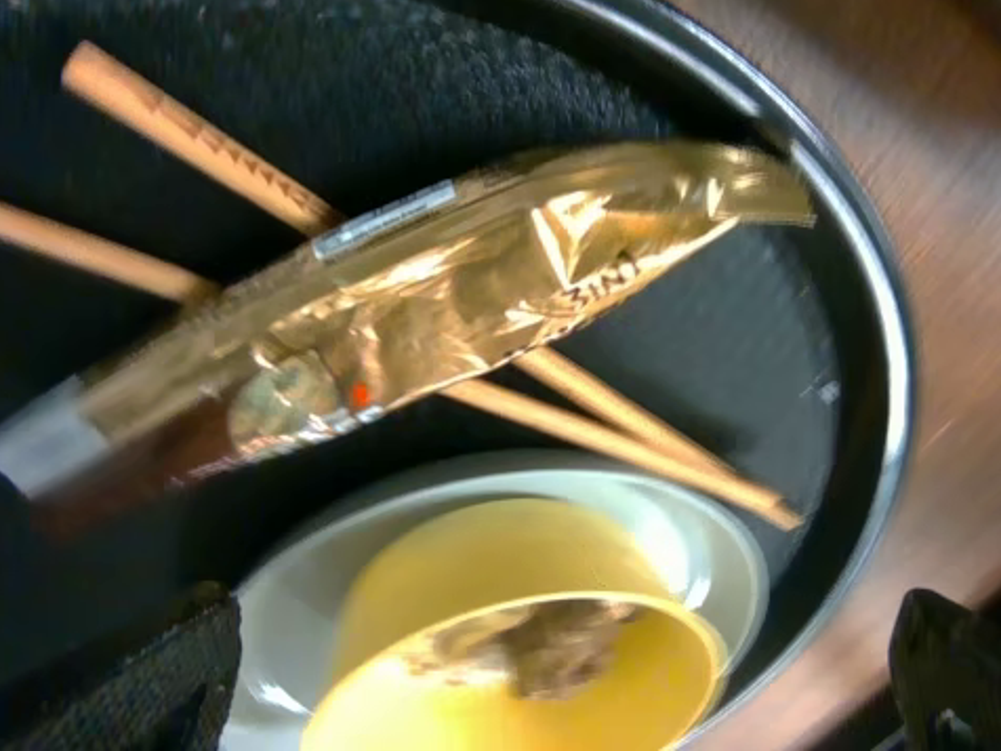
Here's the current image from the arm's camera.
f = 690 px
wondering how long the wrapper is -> About 16.4 cm
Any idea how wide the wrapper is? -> About 3.8 cm
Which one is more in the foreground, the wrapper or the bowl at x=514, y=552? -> The wrapper
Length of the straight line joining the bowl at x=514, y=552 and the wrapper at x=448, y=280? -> About 7.7 cm
